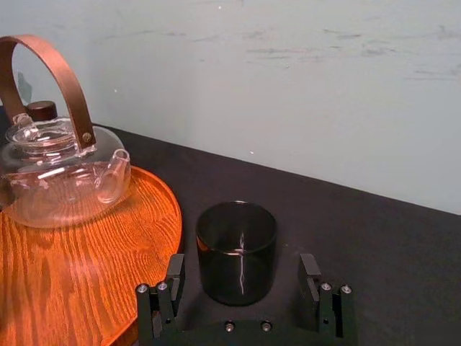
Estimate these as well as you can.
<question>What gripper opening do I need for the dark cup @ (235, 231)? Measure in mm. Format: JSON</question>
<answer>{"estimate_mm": 57}</answer>
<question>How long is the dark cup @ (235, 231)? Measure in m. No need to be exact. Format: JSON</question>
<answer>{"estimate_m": 0.08}</answer>
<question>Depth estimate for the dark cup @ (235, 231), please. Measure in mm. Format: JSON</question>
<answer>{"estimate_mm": 255}</answer>
